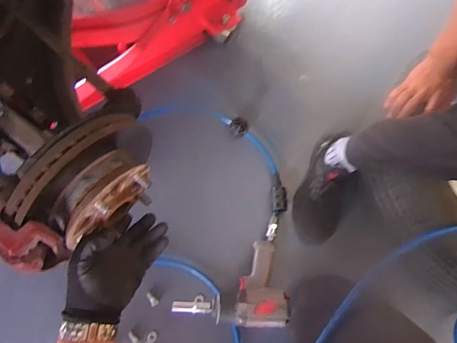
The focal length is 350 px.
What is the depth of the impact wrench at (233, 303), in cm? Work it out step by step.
Edge pixels: (171, 307), (289, 307)
Physical size across the view ≈ 26.5 cm
Size in the image = 289 - 171 = 118 px
Depth = focal length × physical size / size in the image = 350 × 26.5 / 118 = 78.6 cm
